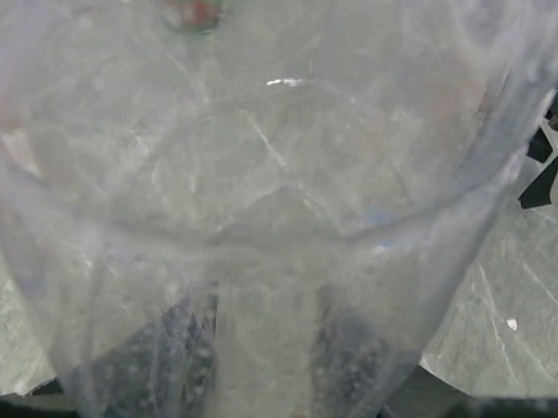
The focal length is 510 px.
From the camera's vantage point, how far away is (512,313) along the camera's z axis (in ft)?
1.26

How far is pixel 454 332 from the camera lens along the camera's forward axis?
37.1cm

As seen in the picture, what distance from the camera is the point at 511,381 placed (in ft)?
1.16

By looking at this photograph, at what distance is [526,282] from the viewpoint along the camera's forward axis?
0.40 meters

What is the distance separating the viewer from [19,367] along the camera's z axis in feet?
1.08

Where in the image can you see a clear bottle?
(270, 223)

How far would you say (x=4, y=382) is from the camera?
0.32m
